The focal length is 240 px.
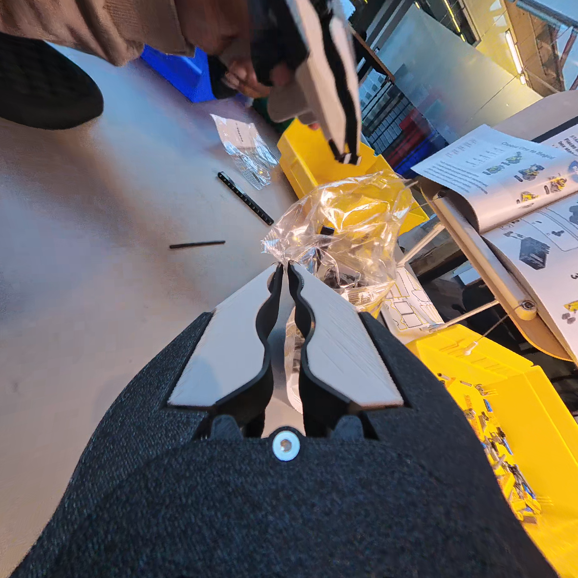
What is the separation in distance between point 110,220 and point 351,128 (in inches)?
8.93

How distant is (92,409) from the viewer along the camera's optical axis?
15.1 cm

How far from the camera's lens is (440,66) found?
12.790 feet

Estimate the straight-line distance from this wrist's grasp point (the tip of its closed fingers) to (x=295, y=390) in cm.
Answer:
11.2

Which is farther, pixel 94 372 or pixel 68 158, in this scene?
pixel 68 158

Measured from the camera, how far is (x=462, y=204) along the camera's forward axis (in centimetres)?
35.6

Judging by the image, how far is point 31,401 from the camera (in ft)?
0.452

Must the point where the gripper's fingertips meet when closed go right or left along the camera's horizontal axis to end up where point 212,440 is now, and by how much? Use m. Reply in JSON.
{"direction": "left", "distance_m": 0.017}

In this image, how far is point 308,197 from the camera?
147 millimetres

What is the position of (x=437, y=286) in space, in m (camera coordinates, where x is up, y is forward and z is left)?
(0.033, 2.829, -1.737)

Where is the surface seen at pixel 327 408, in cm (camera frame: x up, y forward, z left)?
(-3.5, 7.1, -1.1)

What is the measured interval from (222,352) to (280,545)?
49 mm

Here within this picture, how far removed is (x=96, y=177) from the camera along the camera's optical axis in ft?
0.773

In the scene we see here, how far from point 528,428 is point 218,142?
2.282 feet

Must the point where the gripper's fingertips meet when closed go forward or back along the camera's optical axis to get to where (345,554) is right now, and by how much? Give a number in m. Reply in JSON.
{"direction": "back", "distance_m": 0.114}

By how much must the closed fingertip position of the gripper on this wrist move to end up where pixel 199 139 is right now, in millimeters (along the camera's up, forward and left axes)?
(213, 216, 136)

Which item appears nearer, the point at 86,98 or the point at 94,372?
the point at 94,372

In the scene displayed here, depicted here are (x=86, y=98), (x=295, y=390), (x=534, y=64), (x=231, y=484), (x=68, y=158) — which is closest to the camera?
(x=231, y=484)

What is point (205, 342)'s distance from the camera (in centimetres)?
8.2

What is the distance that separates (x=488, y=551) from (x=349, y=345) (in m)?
0.049

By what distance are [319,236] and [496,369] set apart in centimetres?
45.8

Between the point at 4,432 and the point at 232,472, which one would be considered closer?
the point at 232,472

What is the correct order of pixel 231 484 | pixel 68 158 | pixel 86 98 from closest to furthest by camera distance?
pixel 231 484, pixel 68 158, pixel 86 98

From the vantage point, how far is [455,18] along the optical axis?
12.408ft

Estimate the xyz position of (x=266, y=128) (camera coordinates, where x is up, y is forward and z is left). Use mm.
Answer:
(357, 540, 50)

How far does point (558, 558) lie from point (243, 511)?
0.347 meters

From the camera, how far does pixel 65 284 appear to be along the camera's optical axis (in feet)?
0.577
